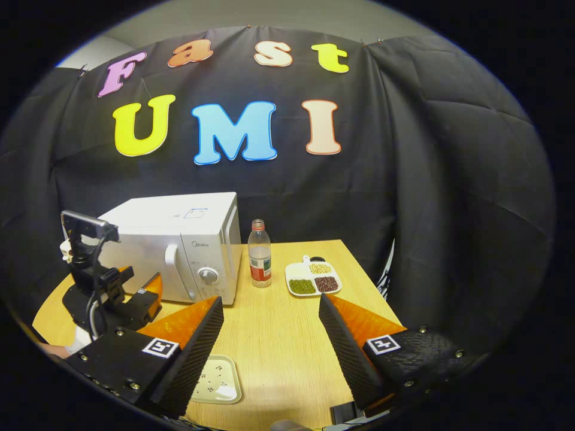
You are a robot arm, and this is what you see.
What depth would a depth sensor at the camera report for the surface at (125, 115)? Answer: Approx. 51.7 centimeters.
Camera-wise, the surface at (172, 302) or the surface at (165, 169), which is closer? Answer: The surface at (172, 302).
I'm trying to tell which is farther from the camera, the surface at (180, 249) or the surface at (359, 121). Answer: The surface at (359, 121).
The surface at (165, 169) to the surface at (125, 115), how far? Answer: Approx. 40.6 centimeters.
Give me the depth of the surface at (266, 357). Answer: Approx. 28.0 centimeters.
